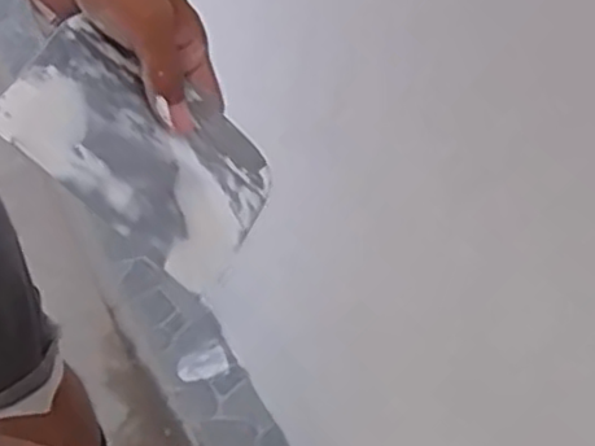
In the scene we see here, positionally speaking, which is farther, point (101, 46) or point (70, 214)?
point (70, 214)

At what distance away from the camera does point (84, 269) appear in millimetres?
1297

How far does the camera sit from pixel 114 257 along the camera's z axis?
1.303 m

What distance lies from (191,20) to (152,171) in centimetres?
8.3

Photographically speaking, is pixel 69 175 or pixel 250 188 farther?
pixel 250 188

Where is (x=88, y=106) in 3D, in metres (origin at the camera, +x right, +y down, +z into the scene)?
(-0.104, -0.058, 0.410)

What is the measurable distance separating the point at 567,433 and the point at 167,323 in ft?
2.294

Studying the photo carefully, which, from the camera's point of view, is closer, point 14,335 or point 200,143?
point 200,143

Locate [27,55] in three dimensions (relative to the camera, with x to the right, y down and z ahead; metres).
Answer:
(-0.556, -0.347, 1.682)

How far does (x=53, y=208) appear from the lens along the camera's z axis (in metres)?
1.370

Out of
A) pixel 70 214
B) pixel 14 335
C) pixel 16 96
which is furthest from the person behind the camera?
pixel 70 214

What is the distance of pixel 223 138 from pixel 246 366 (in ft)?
2.462

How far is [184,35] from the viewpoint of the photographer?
42.9 centimetres

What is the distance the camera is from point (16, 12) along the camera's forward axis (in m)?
1.754

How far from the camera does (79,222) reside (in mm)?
1338

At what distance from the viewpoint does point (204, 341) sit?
4.010 ft

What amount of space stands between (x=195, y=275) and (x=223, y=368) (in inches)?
31.56

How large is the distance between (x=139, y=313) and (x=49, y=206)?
0.885 feet

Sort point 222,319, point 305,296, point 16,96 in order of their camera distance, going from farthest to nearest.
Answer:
1. point 222,319
2. point 305,296
3. point 16,96

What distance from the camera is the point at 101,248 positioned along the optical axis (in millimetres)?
1312

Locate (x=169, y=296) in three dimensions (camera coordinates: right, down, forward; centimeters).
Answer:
(-19.7, 11.2, 126.5)

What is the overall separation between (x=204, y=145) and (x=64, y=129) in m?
0.077

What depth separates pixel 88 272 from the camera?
129.5 cm
